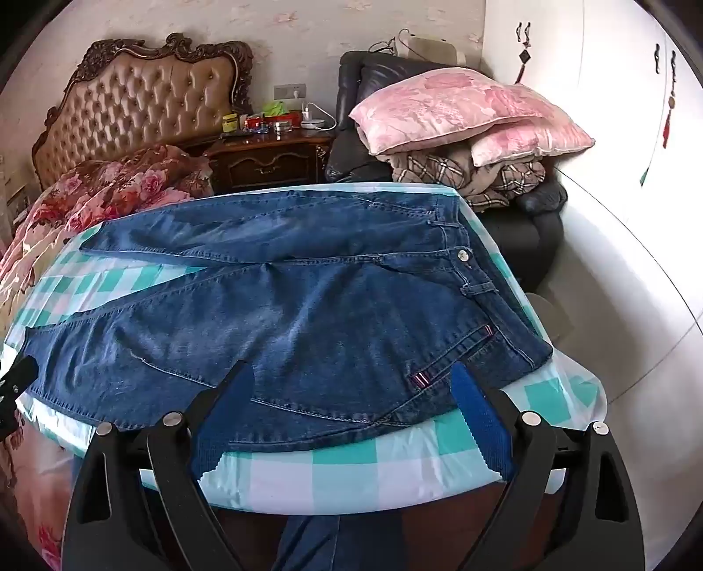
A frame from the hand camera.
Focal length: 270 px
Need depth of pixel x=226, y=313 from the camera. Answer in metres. I'd say 0.303 m.
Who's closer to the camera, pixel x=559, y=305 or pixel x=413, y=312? The closer one is pixel x=413, y=312.
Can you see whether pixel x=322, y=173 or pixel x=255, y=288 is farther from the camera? My answer is pixel x=322, y=173.
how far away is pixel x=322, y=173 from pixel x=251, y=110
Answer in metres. Straight line: 0.645 m.
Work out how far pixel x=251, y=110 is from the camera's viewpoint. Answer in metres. It's about 1.176 m away.
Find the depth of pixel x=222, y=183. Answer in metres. It's roughly 1.064 m from the lens.
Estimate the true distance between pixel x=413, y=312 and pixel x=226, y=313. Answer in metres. About 0.219 m, straight-line.
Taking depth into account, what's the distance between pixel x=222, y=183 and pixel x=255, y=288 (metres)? My estimate is 0.998 m.
